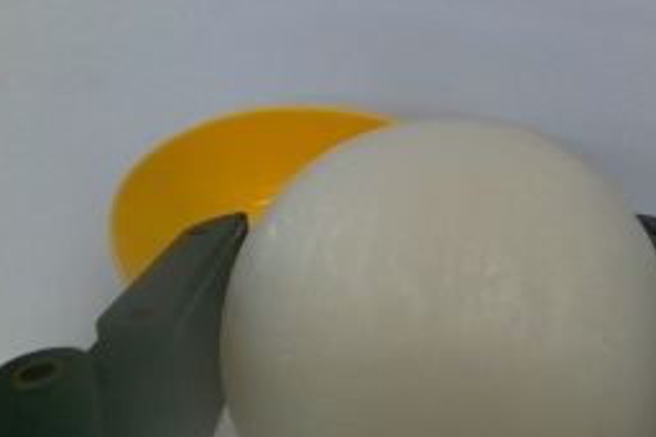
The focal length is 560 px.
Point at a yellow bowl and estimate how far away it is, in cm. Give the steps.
Position in the image: (218, 169)
Edge pixels: (111, 227), (356, 112)
Span in the image = √((356 - 111)² + (227 - 112)²) = 271 px
Real span ≈ 7.5 cm
Depth = focal length × real span / span in the image = 560 × 7.5 / 271 = 15.5 cm
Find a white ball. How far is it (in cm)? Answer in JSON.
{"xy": [450, 336], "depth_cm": 6.8}
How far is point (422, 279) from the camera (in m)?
0.07
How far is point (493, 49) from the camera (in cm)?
22.5
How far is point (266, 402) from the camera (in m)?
0.07
